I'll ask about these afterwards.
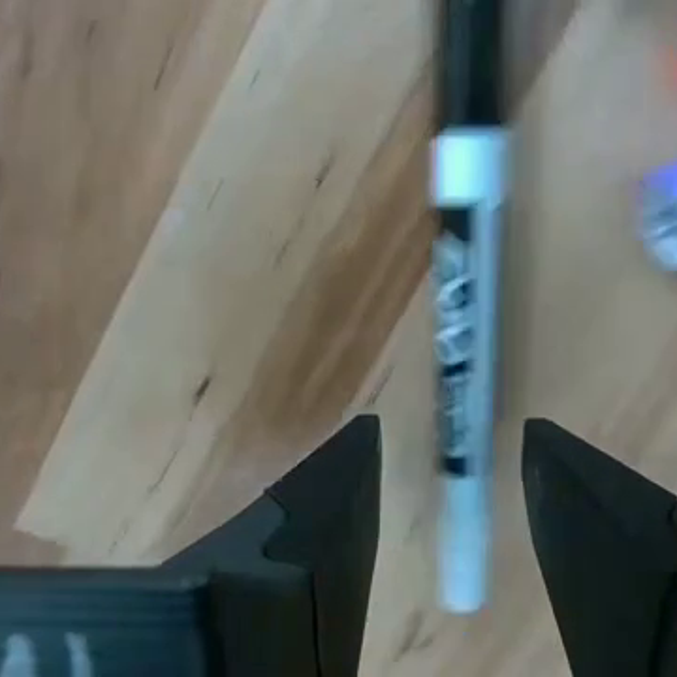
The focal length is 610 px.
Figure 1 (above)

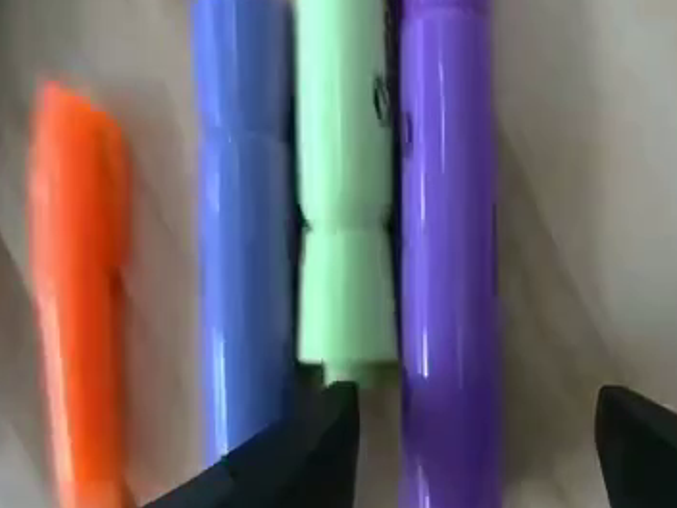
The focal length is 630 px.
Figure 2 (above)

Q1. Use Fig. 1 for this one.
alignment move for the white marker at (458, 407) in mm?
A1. left: 1 mm, then up: 8 mm

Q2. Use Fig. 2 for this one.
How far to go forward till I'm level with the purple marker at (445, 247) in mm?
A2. 7 mm

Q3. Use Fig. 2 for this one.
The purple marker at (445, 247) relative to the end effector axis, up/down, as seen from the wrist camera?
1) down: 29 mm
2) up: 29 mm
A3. 2

